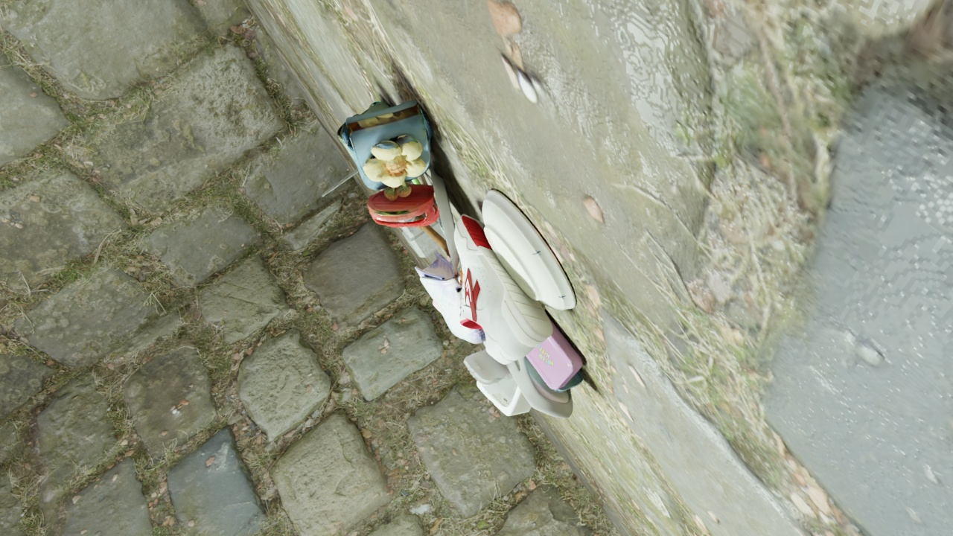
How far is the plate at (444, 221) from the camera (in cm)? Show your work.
Edge pixels: (435, 171), (455, 274)
Actual span across the line of sight: about 17.3 cm
Span in the image = sqrt((455 - 435)^2 + (274 - 171)^2) = 105 px
Focal length: about 680 px
Distance from the camera = focal length * actual span / span in the image = 680 * 17.3 / 105 = 112.0 cm
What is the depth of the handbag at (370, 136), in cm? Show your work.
Edge pixels: (350, 157), (428, 121)
Actual span across the line of sight: about 12.3 cm
Span in the image = sqrt((428 - 350)^2 + (157 - 121)^2) = 86 px
Distance from the camera = focal length * actual span / span in the image = 680 * 12.3 / 86 = 97.3 cm
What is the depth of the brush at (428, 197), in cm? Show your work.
Edge pixels: (431, 174), (431, 224)
Actual span across the line of sight: about 9.0 cm
Span in the image = 224 - 174 = 50 px
Distance from the camera = focal length * actual span / span in the image = 680 * 9.0 / 50 = 122.4 cm
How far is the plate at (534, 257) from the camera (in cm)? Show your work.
Edge pixels: (485, 195), (570, 310)
Actual span across the line of sight: about 18.1 cm
Span in the image = sqrt((570 - 485)^2 + (310 - 195)^2) = 143 px
Distance from the camera = focal length * actual span / span in the image = 680 * 18.1 / 143 = 86.1 cm
